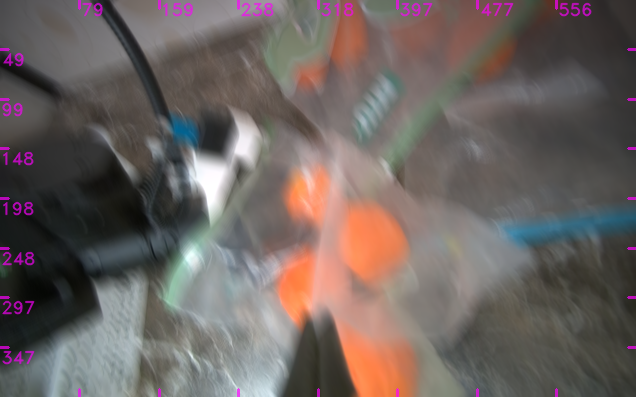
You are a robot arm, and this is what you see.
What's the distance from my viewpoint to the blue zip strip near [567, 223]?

The blue zip strip near [567, 223] sits about 0.210 m away.

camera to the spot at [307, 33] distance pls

Its depth is about 0.285 m.

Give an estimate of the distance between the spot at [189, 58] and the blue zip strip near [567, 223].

Looks like 0.657 m.

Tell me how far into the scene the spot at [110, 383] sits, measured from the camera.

0.268 m.

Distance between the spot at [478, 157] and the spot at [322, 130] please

Best guess: 0.193 m.

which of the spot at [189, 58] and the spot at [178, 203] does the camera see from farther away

I think the spot at [189, 58].

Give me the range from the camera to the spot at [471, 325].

Somewhere near 0.211 m.

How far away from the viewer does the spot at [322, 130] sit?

The depth is 0.317 m.

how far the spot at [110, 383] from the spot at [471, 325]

Around 0.412 m.

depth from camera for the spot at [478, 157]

Around 0.252 m.

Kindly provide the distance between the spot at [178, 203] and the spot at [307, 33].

approx 0.246 m

